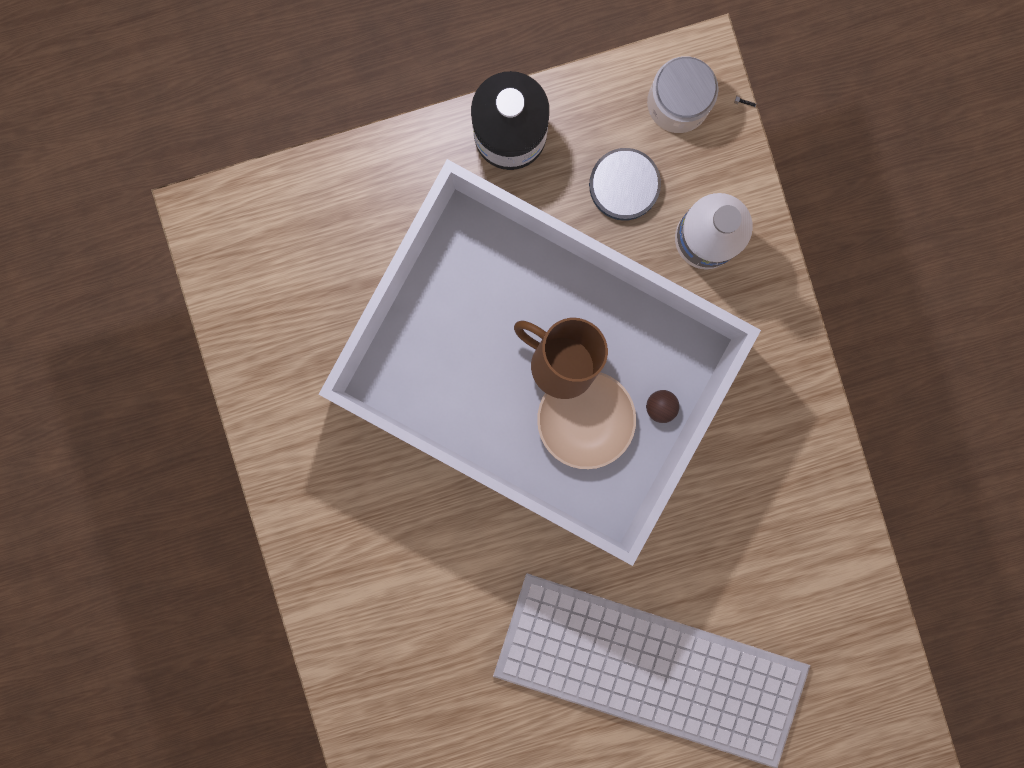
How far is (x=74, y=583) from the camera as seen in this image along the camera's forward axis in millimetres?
3969

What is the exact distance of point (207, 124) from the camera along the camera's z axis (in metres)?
3.977

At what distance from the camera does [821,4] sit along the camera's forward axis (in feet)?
13.057

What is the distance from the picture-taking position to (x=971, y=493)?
3.971 m

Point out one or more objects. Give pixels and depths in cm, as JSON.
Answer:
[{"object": "ball", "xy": [662, 406], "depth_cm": 300.1}, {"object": "bottle", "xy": [510, 120], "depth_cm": 276.4}]

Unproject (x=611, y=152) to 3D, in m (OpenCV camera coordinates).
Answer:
(0.119, -0.276, 3.014)

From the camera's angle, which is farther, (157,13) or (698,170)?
(157,13)

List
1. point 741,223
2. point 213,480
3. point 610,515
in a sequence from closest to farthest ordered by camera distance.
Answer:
point 741,223 < point 610,515 < point 213,480

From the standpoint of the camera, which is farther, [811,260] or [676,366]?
[811,260]

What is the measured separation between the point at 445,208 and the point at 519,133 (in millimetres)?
277

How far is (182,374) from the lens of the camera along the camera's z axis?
3.973m

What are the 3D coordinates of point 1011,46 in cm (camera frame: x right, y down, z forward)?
(78.7, -53.2, 397.9)

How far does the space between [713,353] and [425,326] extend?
0.348 m

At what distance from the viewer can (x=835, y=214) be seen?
3.976 metres

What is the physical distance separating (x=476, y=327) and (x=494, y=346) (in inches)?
1.24

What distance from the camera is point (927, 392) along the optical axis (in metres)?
3.973

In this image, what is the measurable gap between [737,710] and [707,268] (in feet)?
1.740

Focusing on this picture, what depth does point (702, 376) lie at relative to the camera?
119.74 inches
